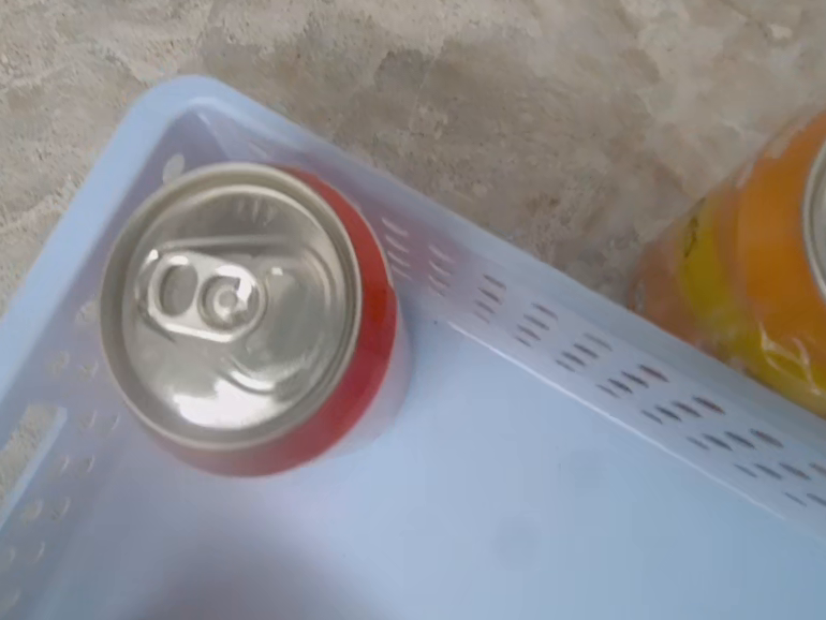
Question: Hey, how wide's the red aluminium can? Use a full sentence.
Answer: Width-wise, the red aluminium can comes in at 6.0 cm.

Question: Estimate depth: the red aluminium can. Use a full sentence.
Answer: In camera coordinates, the red aluminium can has a depth of 14.6 cm.

